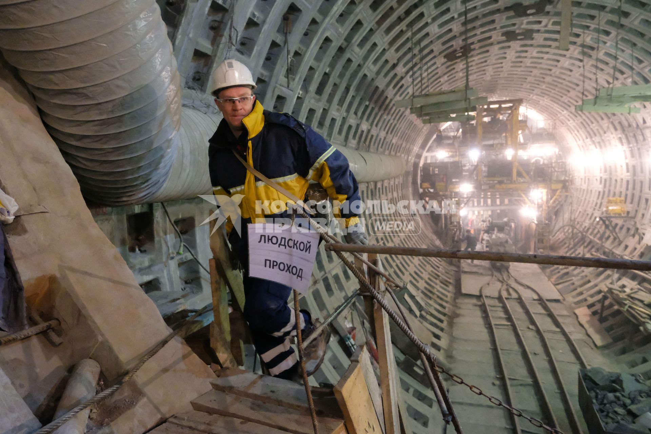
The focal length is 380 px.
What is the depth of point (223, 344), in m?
2.607
